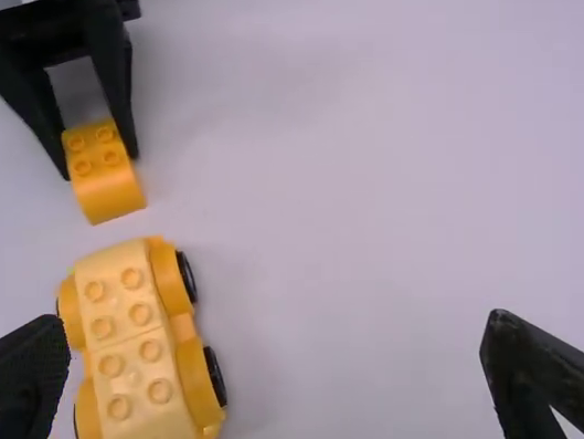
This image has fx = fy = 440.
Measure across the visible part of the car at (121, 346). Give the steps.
Physical size ~ 5.3 cm
Edges: (80, 352), (198, 335)
Size in pixels = sqrt((198 - 80)**2 + (352 - 335)**2) = 119 px
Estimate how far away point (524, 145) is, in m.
0.268
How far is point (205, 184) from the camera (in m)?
0.253
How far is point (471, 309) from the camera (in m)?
0.223
